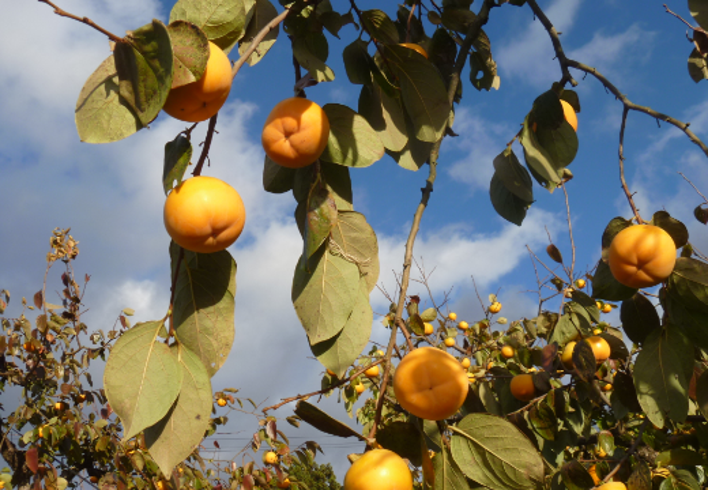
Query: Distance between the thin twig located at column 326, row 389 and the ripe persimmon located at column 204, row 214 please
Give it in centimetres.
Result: 18.5 centimetres.
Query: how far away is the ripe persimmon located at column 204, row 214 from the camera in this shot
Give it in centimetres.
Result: 60.0 centimetres.
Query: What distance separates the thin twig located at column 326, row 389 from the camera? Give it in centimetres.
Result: 60.3 centimetres.
